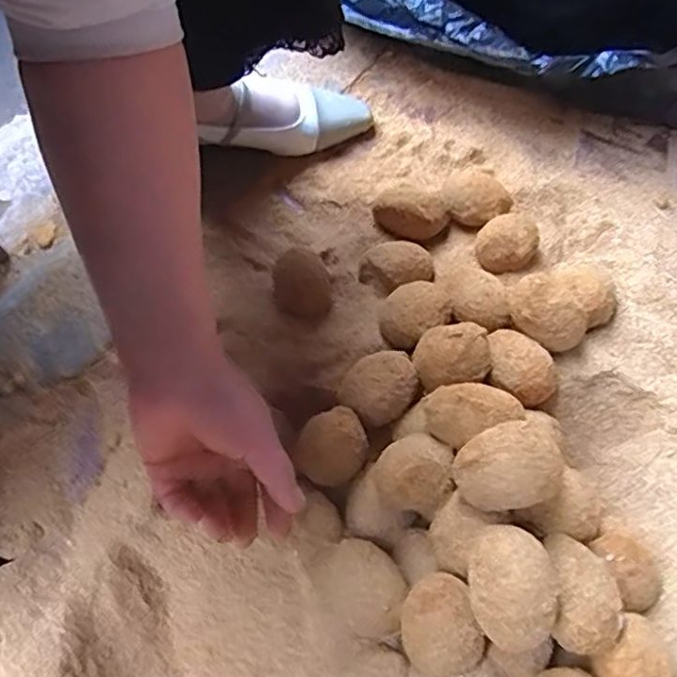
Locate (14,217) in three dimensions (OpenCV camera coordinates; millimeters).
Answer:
(-385, -146, 740)

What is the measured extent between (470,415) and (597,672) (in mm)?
162

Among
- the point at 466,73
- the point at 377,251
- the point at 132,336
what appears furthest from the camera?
the point at 466,73

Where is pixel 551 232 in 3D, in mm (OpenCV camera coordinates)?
(200, -102, 584)

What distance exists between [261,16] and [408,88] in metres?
0.254

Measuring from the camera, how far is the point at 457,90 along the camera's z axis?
2.223ft

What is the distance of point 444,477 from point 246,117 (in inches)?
15.08

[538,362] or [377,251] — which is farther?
[377,251]

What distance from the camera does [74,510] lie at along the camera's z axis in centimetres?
49.1

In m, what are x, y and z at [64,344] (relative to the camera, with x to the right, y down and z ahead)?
(-0.237, 0.004, 0.543)

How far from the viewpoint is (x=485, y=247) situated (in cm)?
53.0

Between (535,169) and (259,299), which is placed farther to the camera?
(535,169)

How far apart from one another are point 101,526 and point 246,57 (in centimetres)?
38.8

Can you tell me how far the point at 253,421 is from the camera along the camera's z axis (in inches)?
14.28

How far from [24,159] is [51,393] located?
0.384 m

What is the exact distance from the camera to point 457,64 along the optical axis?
701 mm

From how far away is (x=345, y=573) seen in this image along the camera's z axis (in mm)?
399

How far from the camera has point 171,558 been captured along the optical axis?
46.5 cm

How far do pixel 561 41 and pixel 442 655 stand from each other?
0.528 m

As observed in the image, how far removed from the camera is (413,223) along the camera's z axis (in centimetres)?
56.3

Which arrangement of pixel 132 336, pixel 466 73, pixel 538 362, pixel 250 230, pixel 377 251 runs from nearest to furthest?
1. pixel 132 336
2. pixel 538 362
3. pixel 377 251
4. pixel 250 230
5. pixel 466 73

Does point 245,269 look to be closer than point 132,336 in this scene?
No

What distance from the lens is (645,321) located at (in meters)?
0.527
